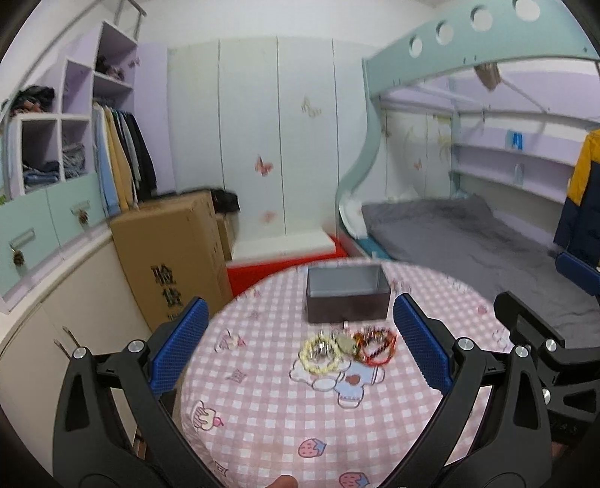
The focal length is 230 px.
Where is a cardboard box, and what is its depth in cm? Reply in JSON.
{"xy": [225, 226], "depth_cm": 124.7}
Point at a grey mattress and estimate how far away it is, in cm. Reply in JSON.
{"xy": [457, 238], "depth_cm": 105.1}
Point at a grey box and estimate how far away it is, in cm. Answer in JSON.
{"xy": [353, 294], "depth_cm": 35.2}
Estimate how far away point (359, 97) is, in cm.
140.4
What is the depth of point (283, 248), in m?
1.42
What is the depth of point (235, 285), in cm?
129.0
